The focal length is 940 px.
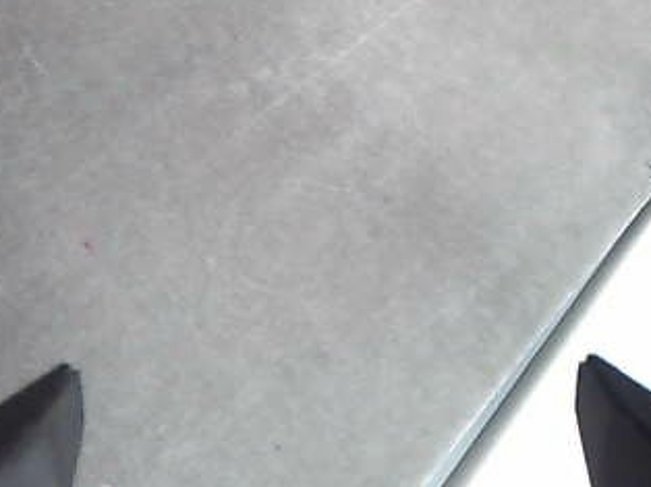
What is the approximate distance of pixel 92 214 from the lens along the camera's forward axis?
13.14 inches

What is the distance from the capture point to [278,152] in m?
0.37

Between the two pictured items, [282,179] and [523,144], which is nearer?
[282,179]

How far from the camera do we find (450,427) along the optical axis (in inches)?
14.47

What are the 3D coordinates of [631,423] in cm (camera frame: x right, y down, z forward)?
(3.3, 1.9, 10.3)

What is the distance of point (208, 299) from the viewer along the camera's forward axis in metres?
0.34

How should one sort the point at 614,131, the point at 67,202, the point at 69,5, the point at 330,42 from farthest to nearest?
the point at 614,131, the point at 330,42, the point at 69,5, the point at 67,202

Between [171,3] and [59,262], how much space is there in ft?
0.39

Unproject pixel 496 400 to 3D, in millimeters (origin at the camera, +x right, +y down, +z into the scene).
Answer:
(69, 63, 385)

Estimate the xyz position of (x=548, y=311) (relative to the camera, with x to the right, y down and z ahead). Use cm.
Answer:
(9.5, 2.9, 40.5)

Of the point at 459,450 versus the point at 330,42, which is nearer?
the point at 459,450

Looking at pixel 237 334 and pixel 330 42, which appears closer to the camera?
pixel 237 334

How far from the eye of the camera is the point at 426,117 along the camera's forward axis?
41.0 centimetres

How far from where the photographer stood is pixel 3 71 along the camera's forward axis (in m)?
0.34

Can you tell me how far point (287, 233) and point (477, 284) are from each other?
0.284 ft

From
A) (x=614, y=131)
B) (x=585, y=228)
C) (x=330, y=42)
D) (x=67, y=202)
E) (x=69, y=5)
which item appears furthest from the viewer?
(x=614, y=131)

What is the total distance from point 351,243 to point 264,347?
0.06 m

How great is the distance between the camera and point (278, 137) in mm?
375

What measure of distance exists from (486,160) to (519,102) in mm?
40

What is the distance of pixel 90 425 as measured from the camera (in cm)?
31.3

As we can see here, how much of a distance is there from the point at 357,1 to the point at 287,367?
6.71 inches

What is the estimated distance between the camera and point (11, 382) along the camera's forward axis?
0.31 meters

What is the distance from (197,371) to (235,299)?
3.0 cm
